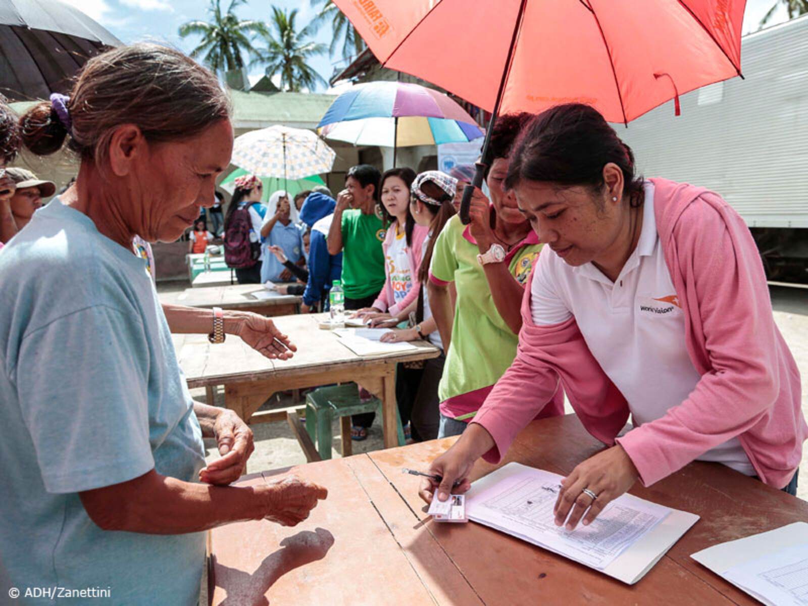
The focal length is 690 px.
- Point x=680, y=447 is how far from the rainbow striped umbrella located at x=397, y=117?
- Roughly 2.71 m.
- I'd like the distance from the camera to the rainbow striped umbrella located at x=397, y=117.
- Roughly 3.93 m.
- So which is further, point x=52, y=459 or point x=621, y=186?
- Point x=621, y=186.
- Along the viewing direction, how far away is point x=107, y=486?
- Roughly 1.54 m.
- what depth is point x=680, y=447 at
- Roughly 1.76 m.
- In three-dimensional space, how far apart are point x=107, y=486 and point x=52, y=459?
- Roughly 0.13 m.
